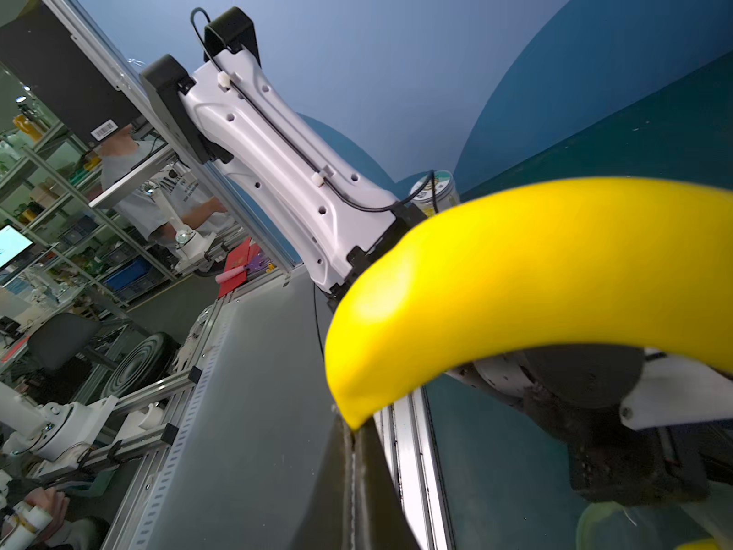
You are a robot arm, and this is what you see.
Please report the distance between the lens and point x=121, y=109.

~71.5 cm

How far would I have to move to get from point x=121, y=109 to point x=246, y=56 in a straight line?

~72.7 cm

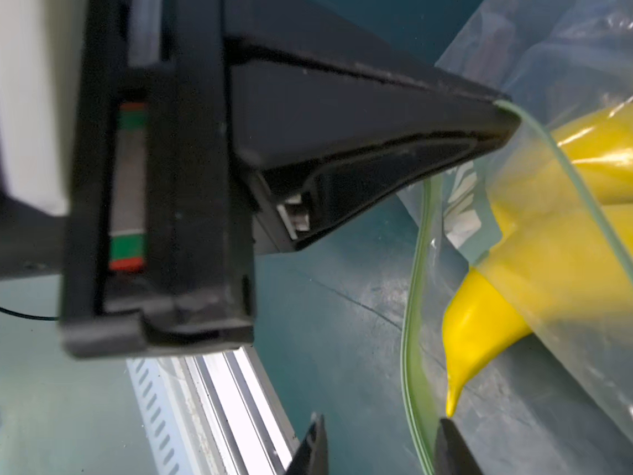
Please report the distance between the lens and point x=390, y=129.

~8.2 cm

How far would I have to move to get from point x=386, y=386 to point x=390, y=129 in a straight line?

~14.6 cm

